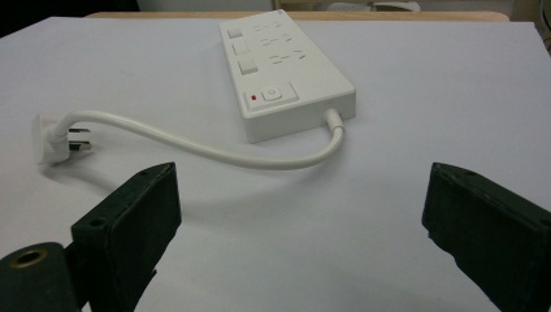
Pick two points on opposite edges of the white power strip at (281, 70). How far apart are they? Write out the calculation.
Real size: about 8.3 cm
Edge pixels: (234, 83), (327, 59)
Apparent size = sqrt((327 - 234)^2 + (83 - 59)^2) = 96 px
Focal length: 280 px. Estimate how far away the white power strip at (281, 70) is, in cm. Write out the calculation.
Depth = focal length * real size / apparent size = 280 * 8.3 / 96 = 24.2 cm
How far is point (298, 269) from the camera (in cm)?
14.3
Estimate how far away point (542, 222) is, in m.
0.061
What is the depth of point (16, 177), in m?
0.224
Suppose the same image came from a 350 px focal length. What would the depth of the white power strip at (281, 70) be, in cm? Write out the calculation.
Depth = focal length * real size / apparent size = 350 * 8.3 / 96 = 30.3 cm
